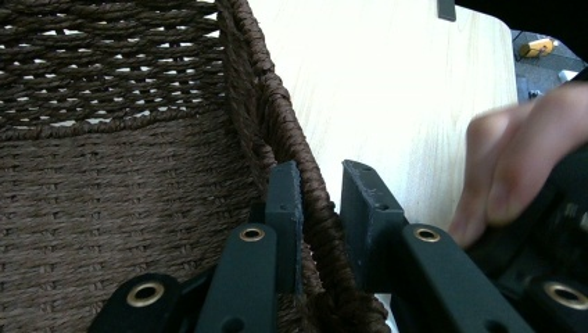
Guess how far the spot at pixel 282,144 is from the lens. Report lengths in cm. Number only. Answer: 11.8
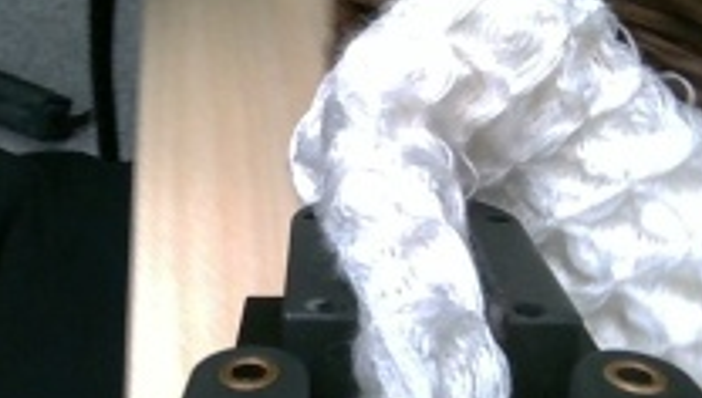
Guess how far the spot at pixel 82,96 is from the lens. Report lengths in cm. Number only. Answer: 101.1
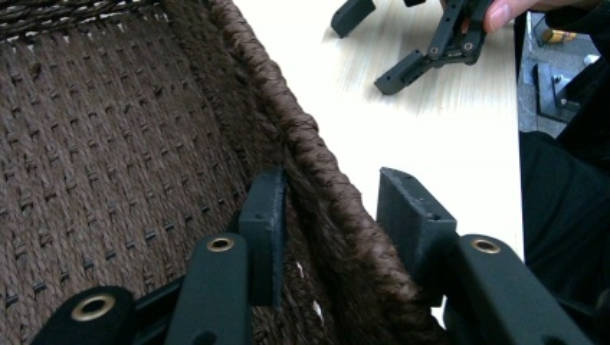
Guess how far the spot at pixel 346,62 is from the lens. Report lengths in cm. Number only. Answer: 27.5
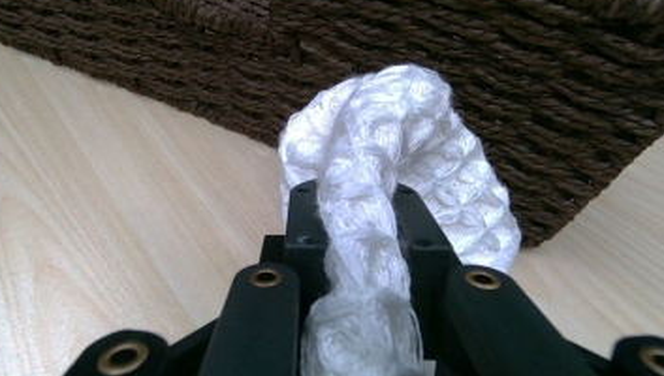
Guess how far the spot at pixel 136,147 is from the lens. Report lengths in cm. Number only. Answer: 20.8
